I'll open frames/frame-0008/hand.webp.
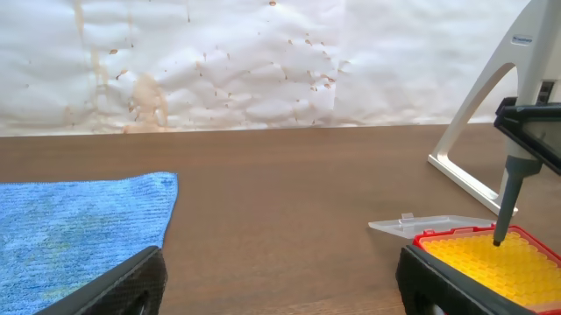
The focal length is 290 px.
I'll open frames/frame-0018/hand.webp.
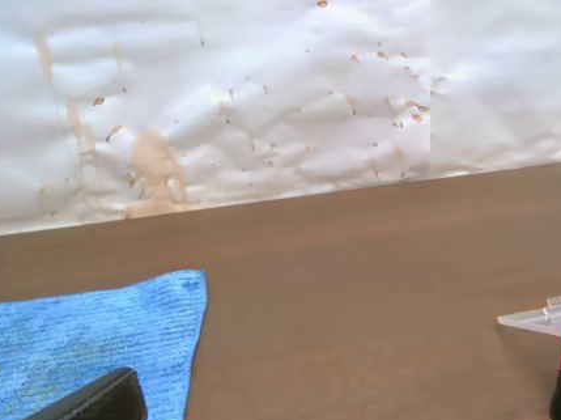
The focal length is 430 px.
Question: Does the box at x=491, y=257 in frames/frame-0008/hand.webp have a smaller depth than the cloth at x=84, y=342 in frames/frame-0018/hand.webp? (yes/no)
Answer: Yes

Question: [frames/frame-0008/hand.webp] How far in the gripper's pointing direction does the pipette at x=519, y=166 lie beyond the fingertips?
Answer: 11.4 centimetres

